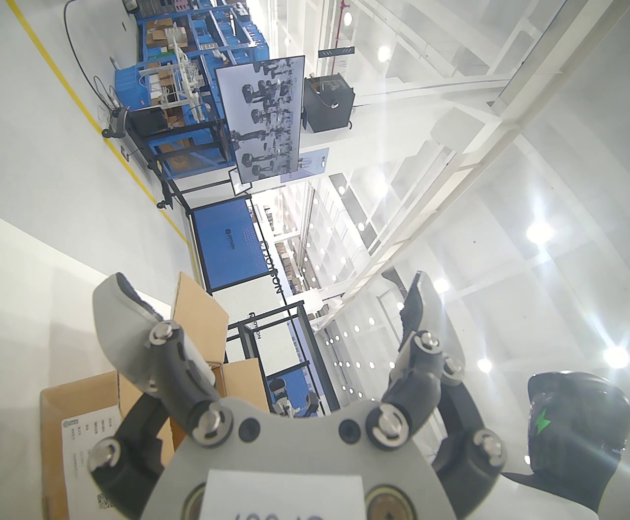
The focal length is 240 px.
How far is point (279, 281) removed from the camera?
3.514 m

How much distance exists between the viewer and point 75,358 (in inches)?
12.94

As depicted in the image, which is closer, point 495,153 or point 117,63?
point 117,63

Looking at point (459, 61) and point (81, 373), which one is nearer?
point (81, 373)

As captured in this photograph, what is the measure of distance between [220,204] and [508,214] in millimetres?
4634

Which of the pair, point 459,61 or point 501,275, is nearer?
point 459,61

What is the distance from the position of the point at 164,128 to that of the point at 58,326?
9.040 ft

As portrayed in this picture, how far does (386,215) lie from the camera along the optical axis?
15.888ft

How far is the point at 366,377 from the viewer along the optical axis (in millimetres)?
5809

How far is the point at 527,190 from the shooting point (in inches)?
127.94

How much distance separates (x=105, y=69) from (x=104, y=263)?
1.930 meters

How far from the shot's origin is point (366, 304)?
6119mm

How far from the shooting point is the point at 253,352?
1326 mm

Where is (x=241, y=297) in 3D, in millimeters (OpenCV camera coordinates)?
(-845, 477, 3372)

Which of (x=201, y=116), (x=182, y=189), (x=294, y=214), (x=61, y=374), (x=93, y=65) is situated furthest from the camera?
(x=294, y=214)

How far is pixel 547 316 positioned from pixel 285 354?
3988 millimetres

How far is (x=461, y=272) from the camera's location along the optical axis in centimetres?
433.4

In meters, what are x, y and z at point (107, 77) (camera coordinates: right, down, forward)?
(-1.800, -1.737, 2.000)

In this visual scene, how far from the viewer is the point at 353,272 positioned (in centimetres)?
587.4

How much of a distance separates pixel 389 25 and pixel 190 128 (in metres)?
2.900

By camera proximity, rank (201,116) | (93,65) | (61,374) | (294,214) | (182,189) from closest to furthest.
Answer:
1. (61,374)
2. (93,65)
3. (201,116)
4. (182,189)
5. (294,214)

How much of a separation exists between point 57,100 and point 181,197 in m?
2.197

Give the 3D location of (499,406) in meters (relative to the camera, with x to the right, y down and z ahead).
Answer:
(3.523, 2.514, 3.922)
